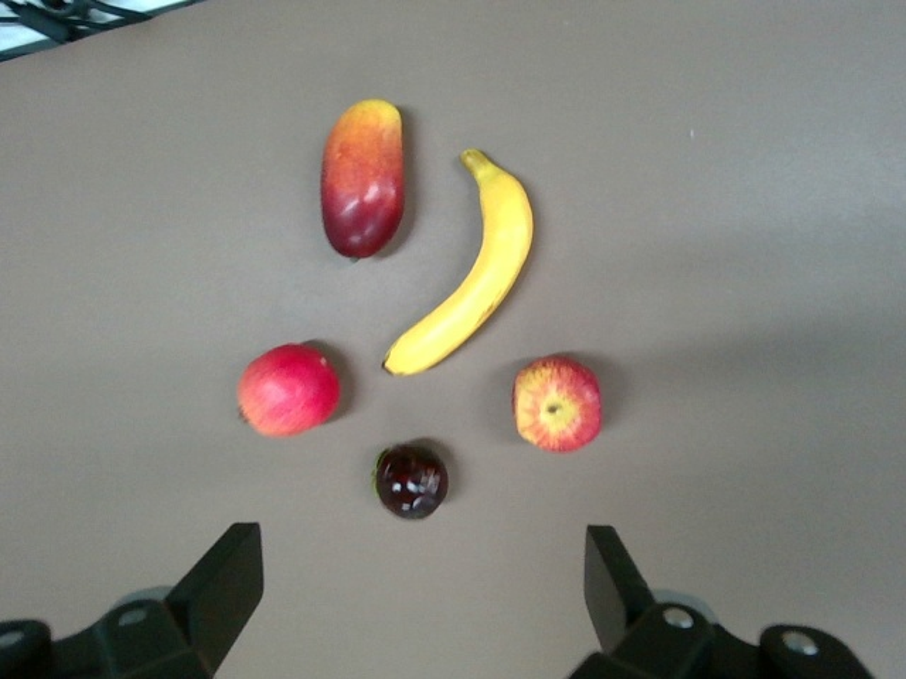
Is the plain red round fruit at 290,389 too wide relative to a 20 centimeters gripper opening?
No

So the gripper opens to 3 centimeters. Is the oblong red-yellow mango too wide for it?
Yes

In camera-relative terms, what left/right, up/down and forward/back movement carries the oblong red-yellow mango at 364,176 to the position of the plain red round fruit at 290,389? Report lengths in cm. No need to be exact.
6 centimeters left, then 16 centimeters down, then 2 centimeters forward

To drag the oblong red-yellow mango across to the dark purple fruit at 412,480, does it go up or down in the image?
Down

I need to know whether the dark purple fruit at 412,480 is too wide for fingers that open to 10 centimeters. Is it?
No

